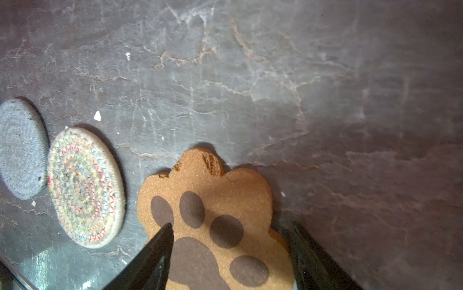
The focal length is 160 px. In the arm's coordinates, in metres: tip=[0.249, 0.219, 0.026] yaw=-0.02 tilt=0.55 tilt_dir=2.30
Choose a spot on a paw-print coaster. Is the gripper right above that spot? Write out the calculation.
Paw-print coaster: pixel (229, 253)
Spot straight below the gripper: (231, 226)
Gap right in the picture: about -0.002 m
Gap up in the picture: about -0.017 m
Picture right, in the arm's axes = (cos(yaw), sin(yaw)) = (cos(-0.02), sin(-0.02)) = (1.000, -0.020)
Picture up, in the arm's axes = (-sin(yaw), cos(yaw)) = (0.020, 1.000)
Move = gap right * picture right + gap up * picture up = -0.002 * (1.000, -0.020) + (-0.017) * (0.020, 1.000) = (-0.002, -0.017) m
Target = tip + move = (0.249, 0.219) + (-0.002, -0.017) = (0.247, 0.202) m
Length of the move = sqrt((-0.002)^2 + (-0.017)^2) = 0.017 m
Lined up (within 0.02 m)? 0.017 < 0.02, so yes
